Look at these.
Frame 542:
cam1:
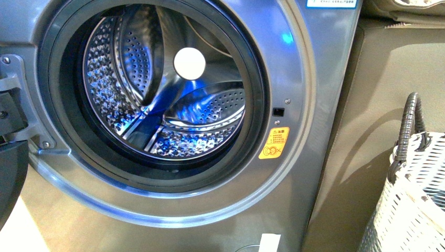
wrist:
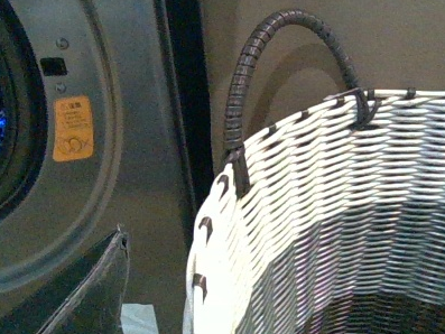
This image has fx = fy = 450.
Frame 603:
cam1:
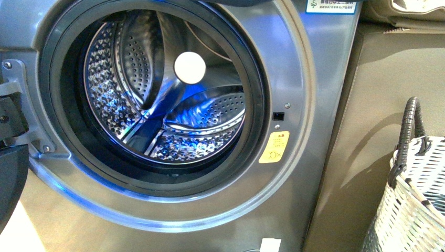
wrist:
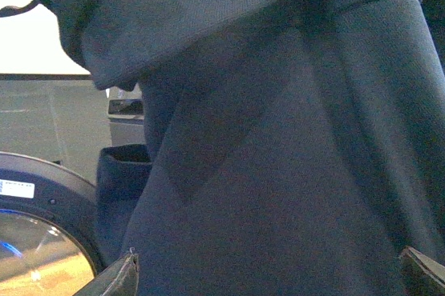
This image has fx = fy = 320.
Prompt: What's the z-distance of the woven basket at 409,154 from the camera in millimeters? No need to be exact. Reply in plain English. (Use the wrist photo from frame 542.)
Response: Along the camera's viewing axis, the woven basket at 409,154 is 404 mm out.

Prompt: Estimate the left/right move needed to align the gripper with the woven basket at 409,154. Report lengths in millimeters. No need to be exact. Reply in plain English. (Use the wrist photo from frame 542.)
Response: For the fingers to line up with the woven basket at 409,154, the hand should shift 123 mm to the right.

